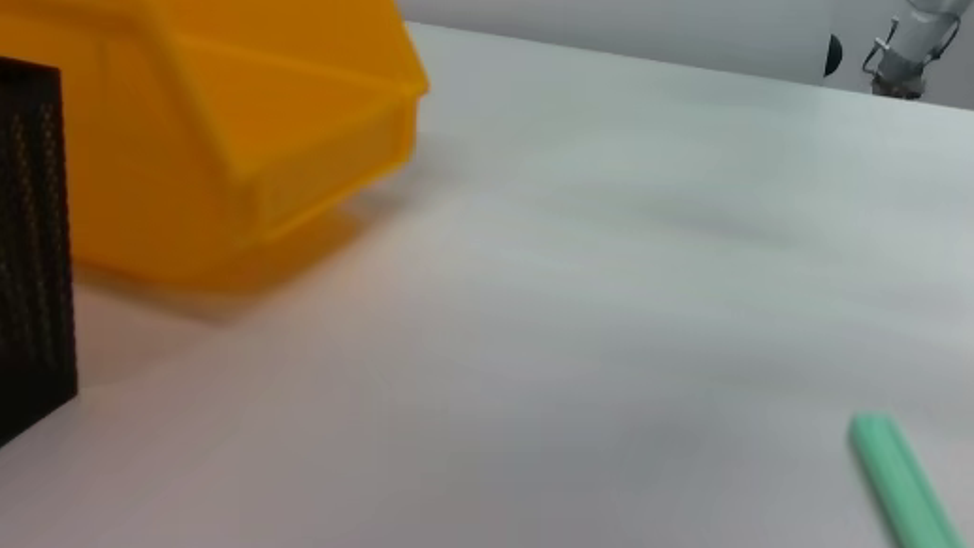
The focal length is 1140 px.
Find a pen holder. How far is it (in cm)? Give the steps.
Pixel: (38, 356)
Opposite edges: (37, 66), (37, 420)
Size in pixels = 420 - 66 = 354 px
Real size ≈ 11.0 cm
Distance from the camera = focal length × real size / size in pixels = 1140 × 11.0 / 354 = 35.4 cm
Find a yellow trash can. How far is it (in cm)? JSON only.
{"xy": [243, 74], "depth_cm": 53.4}
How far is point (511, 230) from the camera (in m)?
0.520
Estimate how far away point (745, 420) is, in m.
0.393
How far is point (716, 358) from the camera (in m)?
0.429
